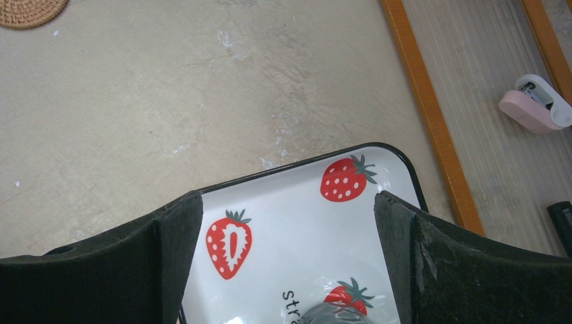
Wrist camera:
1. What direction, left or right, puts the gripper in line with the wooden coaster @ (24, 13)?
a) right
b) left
b) left
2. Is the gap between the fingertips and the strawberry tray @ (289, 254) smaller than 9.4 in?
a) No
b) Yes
b) Yes
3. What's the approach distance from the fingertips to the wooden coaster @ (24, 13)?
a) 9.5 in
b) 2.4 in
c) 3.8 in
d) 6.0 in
a) 9.5 in
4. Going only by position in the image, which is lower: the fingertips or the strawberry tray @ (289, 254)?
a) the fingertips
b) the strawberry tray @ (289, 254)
b) the strawberry tray @ (289, 254)
